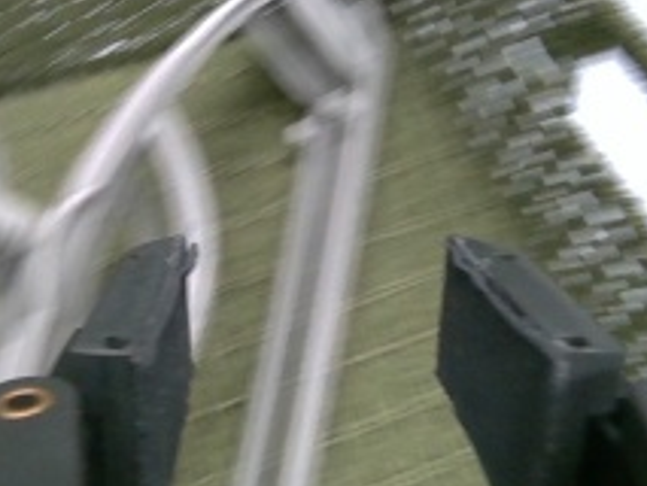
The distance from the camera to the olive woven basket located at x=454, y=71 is 12 in.
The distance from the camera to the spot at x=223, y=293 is 10 in.
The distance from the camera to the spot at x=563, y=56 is 9 in.
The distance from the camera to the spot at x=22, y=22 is 11 in.
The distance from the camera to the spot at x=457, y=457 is 10 in.
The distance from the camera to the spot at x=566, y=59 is 9 in.
